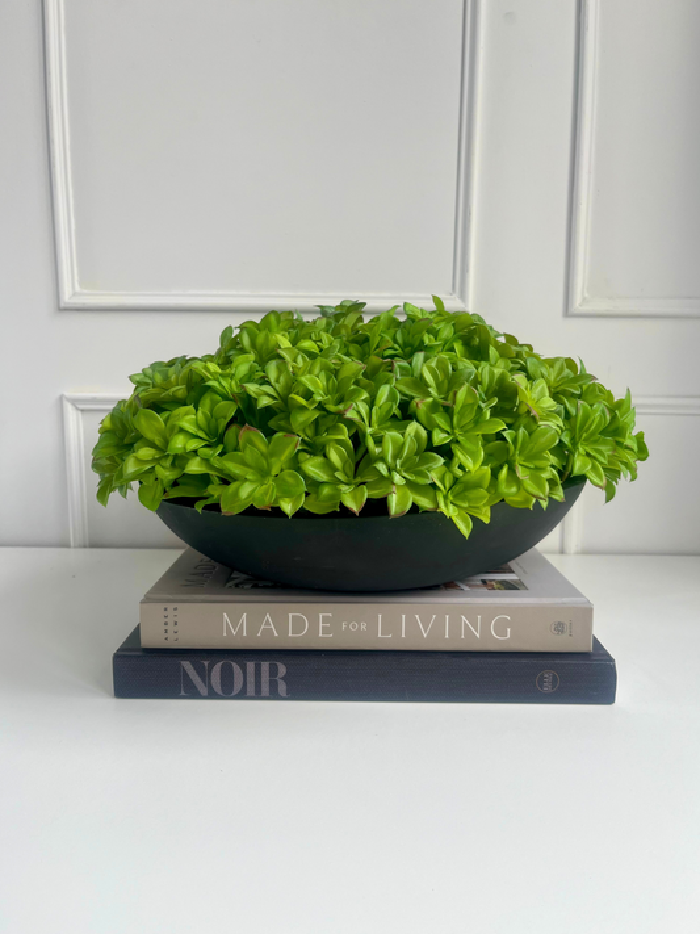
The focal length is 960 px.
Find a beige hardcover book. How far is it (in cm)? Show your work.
Pixel: (365, 620)
Edge pixels: (141, 612), (590, 612)
Apparent size = 590 − 141 = 449 px
Physical size ≈ 27.3 cm
Distance = focal length × physical size ÷ apparent size = 960 × 27.3 ÷ 449 = 58.4 cm
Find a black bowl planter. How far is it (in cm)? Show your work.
Pixel: (363, 544)
Edge pixels: (170, 528), (560, 520)
Apparent size = √((560 − 170)² + (528 − 520)²) = 390 px
Physical size ≈ 23.3 cm
Distance = focal length × physical size ÷ apparent size = 960 × 23.3 ÷ 390 = 57.4 cm
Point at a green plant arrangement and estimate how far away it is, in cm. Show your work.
Pixel: (364, 418)
Edge pixels: (100, 426), (632, 418)
Apparent size = √((632 − 100)² + (426 − 418)²) = 532 px
Physical size ≈ 30.8 cm
Distance = focal length × physical size ÷ apparent size = 960 × 30.8 ÷ 532 = 55.6 cm
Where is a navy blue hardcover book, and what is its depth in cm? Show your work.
Pixel: (365, 674)
Edge pixels: (113, 670), (613, 678)
Apparent size = √((613 − 113)² + (678 − 670)²) = 500 px
Physical size ≈ 30.4 cm
Distance = focal length × physical size ÷ apparent size = 960 × 30.4 ÷ 500 = 58.4 cm
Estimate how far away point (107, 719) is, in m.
0.570
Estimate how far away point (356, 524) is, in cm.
55.5
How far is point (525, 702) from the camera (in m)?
0.589
